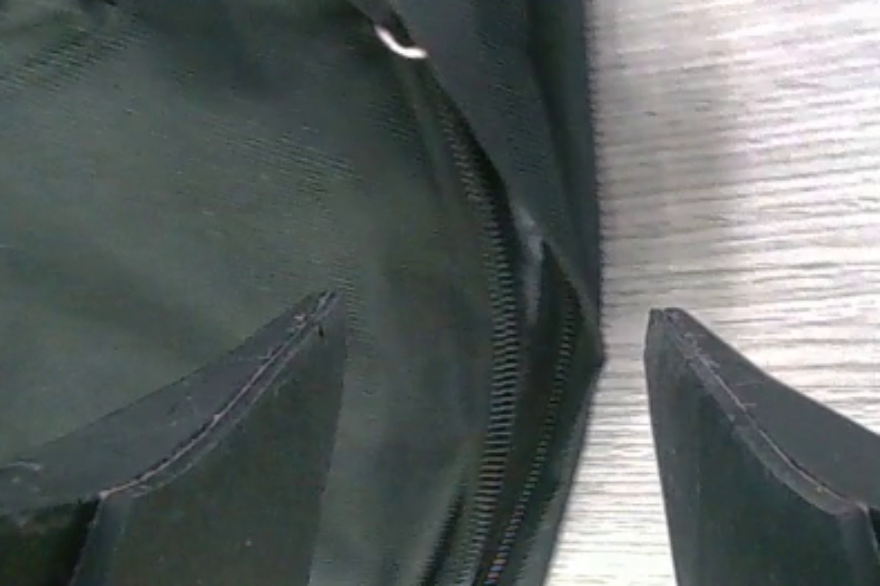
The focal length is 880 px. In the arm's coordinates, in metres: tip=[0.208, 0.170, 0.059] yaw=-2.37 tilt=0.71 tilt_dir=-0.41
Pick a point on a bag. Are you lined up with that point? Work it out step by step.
Bag: at (190, 5)
Going straight down, the gripper lands at: (540, 276)
Offset right in the image ≈ -0.069 m
Offset up in the image ≈ 0.053 m
Image right, in the arm's axes = (cos(yaw), sin(yaw)) = (cos(-2.37), sin(-2.37)) = (-0.717, -0.697)
Image up, in the arm's axes = (-sin(yaw), cos(yaw)) = (0.697, -0.717)
Move = offset right × image right + offset up × image up = -0.069 × (-0.717, -0.697) + 0.053 × (0.697, -0.717) = (0.086, 0.010) m
Target = tip + move = (0.208, 0.170) + (0.086, 0.010) = (0.294, 0.180) m
Length of the move = √(0.086² + 0.010²) = 0.087 m
Lined up (within 0.02 m)? 0.087 ≥ 0.02, so no
